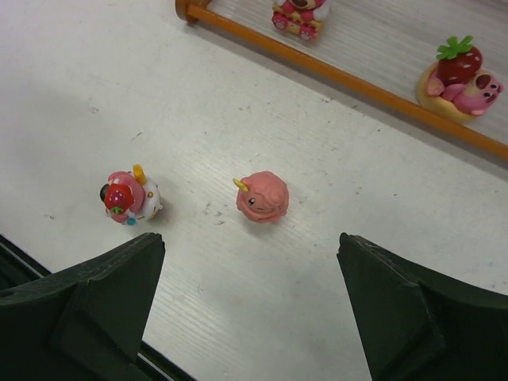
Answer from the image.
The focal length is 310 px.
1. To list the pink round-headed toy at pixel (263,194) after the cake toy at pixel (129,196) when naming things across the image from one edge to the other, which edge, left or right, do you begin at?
Left.
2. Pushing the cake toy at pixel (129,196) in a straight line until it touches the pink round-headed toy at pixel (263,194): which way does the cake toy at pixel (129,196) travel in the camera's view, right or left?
Right.
